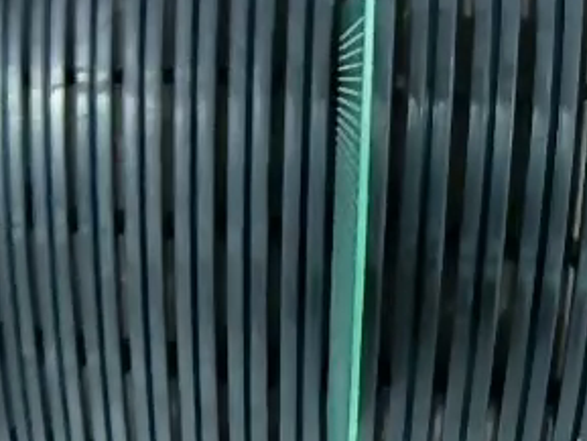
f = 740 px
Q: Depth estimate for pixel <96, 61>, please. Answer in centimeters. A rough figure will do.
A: 20 centimetres.
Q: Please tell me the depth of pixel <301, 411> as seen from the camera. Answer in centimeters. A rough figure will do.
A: 21 centimetres.
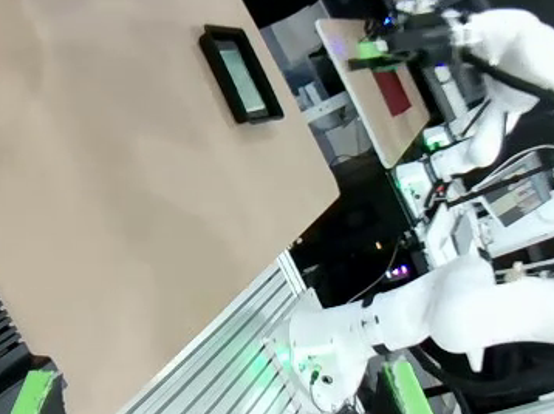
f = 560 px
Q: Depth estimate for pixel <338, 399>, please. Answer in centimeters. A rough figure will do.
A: 108 centimetres.
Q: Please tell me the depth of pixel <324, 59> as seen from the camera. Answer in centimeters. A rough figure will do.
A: 236 centimetres.
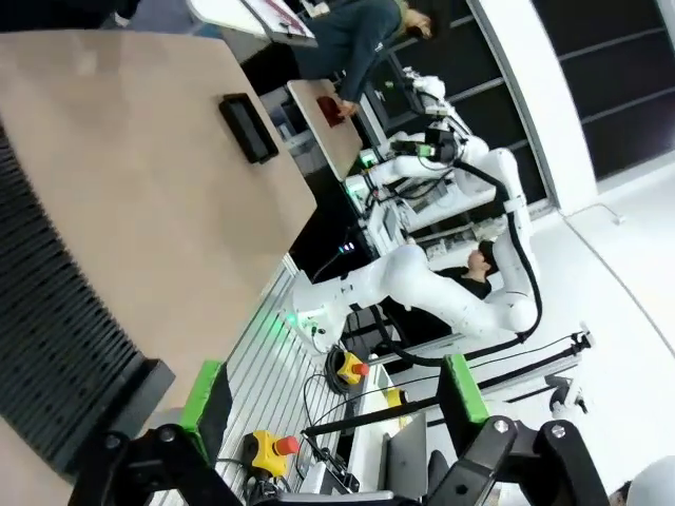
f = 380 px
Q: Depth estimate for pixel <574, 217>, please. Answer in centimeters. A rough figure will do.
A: 431 centimetres.
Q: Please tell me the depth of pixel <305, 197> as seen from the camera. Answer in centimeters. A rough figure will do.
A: 109 centimetres.
